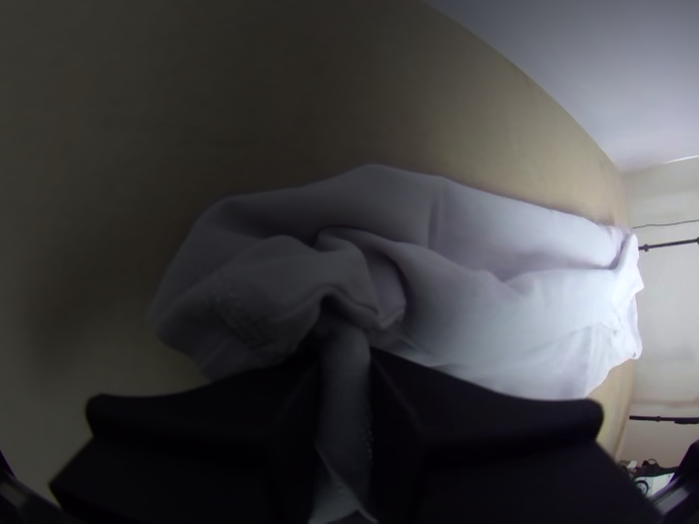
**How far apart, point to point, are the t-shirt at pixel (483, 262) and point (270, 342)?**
13cm.

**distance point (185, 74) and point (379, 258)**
10cm.

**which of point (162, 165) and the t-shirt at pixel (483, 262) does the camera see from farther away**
The t-shirt at pixel (483, 262).

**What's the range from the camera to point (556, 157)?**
29cm.

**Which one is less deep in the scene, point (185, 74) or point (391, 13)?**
Point (185, 74).

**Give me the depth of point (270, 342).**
8cm.

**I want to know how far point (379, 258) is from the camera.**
11cm.

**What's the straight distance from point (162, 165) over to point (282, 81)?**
6cm.

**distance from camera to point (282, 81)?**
12cm.

